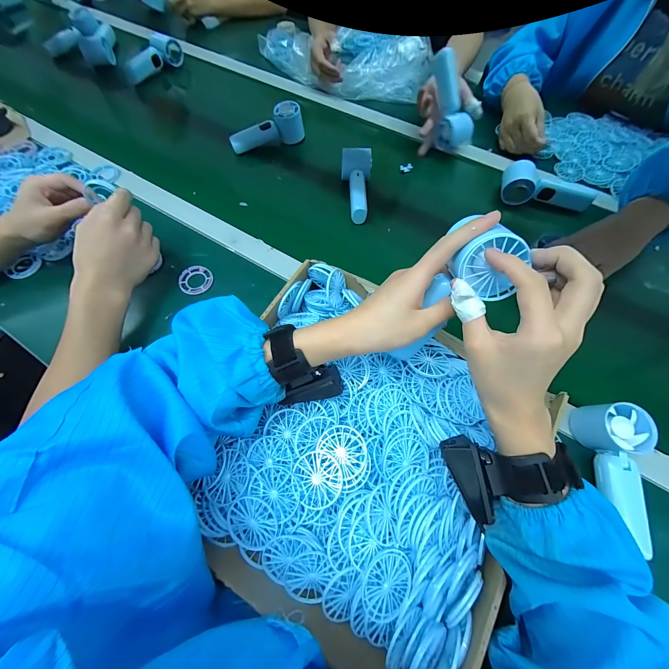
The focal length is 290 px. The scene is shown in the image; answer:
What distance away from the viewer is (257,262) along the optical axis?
48.7 centimetres

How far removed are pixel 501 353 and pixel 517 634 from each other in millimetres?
235

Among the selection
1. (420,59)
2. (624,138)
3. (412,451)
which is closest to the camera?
(412,451)

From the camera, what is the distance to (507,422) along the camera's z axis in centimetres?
23.4

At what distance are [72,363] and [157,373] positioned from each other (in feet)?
0.730

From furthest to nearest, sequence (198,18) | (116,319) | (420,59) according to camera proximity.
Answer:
(198,18) → (420,59) → (116,319)

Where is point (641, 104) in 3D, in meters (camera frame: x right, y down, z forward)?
(0.620, -0.465, 0.586)

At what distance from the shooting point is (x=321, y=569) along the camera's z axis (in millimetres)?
267

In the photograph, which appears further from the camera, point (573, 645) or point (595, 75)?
point (595, 75)

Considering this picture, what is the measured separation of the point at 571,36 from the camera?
2.010ft

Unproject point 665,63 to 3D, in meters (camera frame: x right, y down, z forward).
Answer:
(0.612, -0.501, 0.536)

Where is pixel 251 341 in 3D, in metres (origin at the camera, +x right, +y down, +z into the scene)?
(-0.075, 0.006, 0.263)

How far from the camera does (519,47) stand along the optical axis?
603mm

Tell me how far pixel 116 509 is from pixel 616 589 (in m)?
0.331

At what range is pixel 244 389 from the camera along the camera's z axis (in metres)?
0.255

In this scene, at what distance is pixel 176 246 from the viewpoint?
19.86 inches

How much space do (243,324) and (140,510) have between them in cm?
15.7

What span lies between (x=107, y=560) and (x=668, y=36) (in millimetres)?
1049

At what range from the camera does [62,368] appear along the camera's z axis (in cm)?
35.8

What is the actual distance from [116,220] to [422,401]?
0.454 meters

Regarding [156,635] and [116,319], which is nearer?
[156,635]

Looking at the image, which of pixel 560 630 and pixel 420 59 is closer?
pixel 560 630

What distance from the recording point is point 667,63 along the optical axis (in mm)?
533
